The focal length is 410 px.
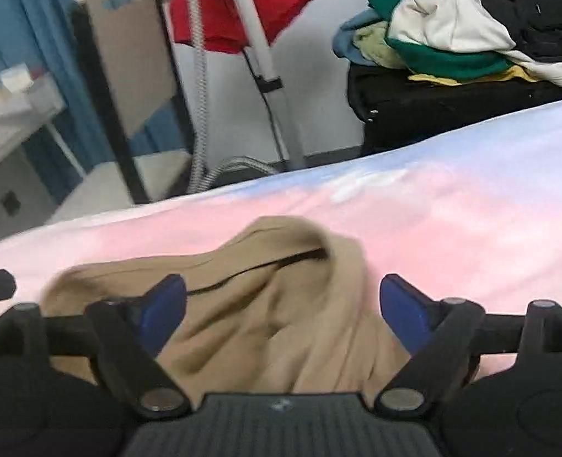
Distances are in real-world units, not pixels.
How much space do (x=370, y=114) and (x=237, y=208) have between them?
0.681m

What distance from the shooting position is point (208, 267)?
0.227 meters

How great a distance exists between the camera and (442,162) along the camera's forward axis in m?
0.309

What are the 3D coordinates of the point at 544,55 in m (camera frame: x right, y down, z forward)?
(0.597, -0.371, 0.717)

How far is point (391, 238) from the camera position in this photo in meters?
0.277

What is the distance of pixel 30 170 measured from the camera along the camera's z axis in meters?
1.632

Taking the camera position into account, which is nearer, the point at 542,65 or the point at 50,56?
the point at 542,65

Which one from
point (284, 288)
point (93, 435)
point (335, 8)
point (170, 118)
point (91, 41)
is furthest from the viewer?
point (170, 118)

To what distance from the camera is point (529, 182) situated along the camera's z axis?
0.863ft

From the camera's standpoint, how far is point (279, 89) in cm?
88.7

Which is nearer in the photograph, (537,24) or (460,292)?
(460,292)

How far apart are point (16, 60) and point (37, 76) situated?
160 mm

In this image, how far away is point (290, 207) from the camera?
34.1cm

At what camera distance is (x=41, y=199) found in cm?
168.9

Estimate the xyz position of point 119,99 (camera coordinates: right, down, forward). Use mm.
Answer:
(-343, -268, 786)

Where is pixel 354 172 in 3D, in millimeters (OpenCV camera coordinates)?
(63, -47, 344)

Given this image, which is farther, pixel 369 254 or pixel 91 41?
pixel 91 41

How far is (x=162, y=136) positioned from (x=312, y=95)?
23.95 inches

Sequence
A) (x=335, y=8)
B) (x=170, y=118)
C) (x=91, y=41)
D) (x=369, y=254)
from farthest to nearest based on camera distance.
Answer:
(x=170, y=118) → (x=335, y=8) → (x=91, y=41) → (x=369, y=254)

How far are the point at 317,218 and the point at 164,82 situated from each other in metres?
0.828

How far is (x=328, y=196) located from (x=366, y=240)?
64mm

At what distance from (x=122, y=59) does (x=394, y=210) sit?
2.419ft

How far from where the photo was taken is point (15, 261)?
390 millimetres
